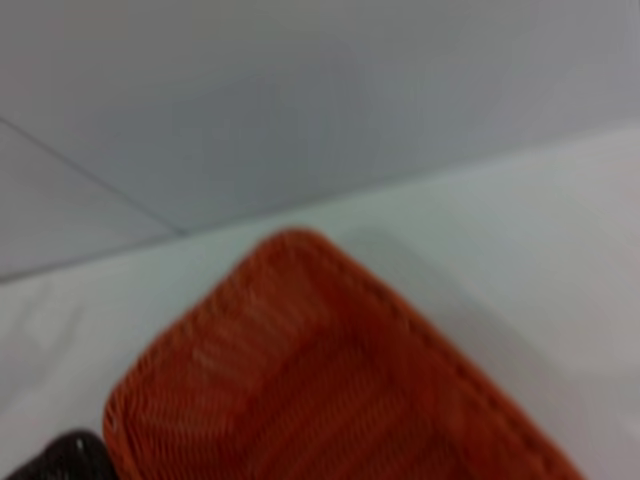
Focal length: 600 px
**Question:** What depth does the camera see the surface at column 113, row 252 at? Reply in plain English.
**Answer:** The range from the camera to the surface at column 113, row 252 is 61 centimeters.

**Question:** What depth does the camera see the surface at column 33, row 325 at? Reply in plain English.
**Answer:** The range from the camera to the surface at column 33, row 325 is 62 centimeters.

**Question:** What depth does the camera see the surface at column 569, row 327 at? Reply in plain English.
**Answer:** The range from the camera to the surface at column 569, row 327 is 38 centimeters.

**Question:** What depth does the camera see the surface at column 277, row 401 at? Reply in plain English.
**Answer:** The range from the camera to the surface at column 277, row 401 is 44 centimeters.

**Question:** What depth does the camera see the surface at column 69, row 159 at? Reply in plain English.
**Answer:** The range from the camera to the surface at column 69, row 159 is 46 centimeters.

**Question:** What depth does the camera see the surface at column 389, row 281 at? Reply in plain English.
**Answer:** The range from the camera to the surface at column 389, row 281 is 45 centimeters.

